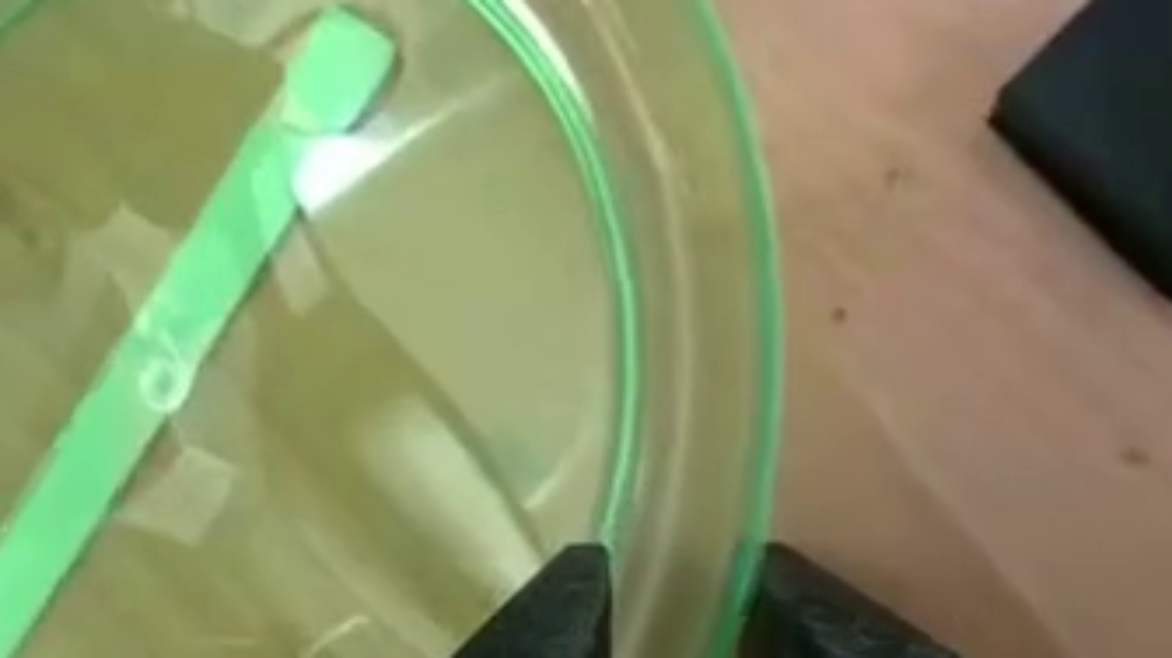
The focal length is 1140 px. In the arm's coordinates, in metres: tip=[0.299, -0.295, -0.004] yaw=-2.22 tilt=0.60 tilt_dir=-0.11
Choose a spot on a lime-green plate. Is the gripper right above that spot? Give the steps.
Lime-green plate: at (201, 372)
Going straight down, the gripper lands at: (683, 614)
Gap right in the image ≈ -0.058 m
Gap up in the image ≈ 0.028 m
Image right, in the arm's axes = (cos(yaw), sin(yaw)) = (cos(-2.22), sin(-2.22)) = (-0.605, -0.797)
Image up, in the arm's axes = (-sin(yaw), cos(yaw)) = (0.797, -0.605)
Move = gap right × image right + gap up × image up = -0.058 × (-0.605, -0.797) + 0.028 × (0.797, -0.605) = (0.057, 0.029) m
Target = tip + move = (0.299, -0.295) + (0.057, 0.029) = (0.356, -0.266) m
Distance to move = √(0.057² + 0.029²) = 0.064 m
Lined up (within 0.02 m)? 0.064 ≥ 0.02, so no
